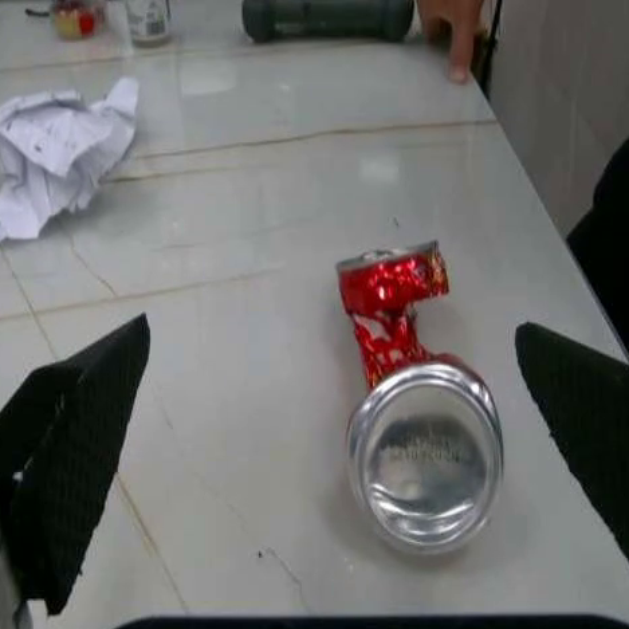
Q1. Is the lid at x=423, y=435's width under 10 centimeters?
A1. Yes

